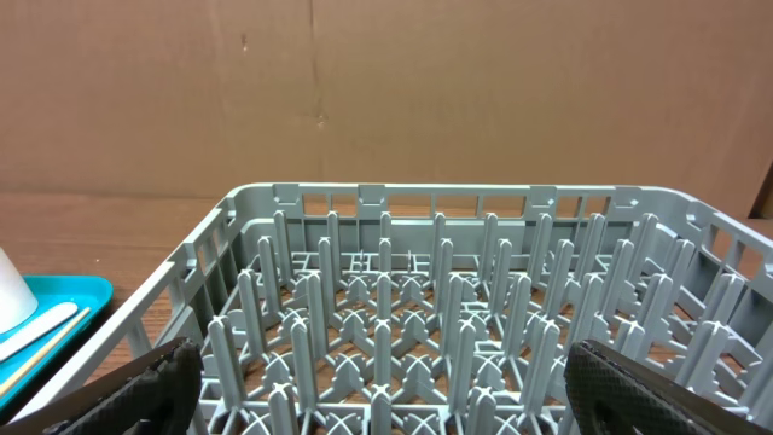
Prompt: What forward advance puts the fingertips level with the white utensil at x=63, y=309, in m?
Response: 0.232 m

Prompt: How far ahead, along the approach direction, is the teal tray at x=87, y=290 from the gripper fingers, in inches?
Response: 10.3 in

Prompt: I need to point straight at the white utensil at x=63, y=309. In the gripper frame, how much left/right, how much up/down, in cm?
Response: left by 31.4 cm, down by 17.0 cm

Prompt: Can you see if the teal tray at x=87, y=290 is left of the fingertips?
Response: yes

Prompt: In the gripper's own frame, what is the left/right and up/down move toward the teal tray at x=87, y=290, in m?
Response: left by 0.310 m, down by 0.168 m

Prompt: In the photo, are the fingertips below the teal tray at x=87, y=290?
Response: yes

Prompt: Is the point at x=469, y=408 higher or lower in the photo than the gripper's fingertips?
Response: lower

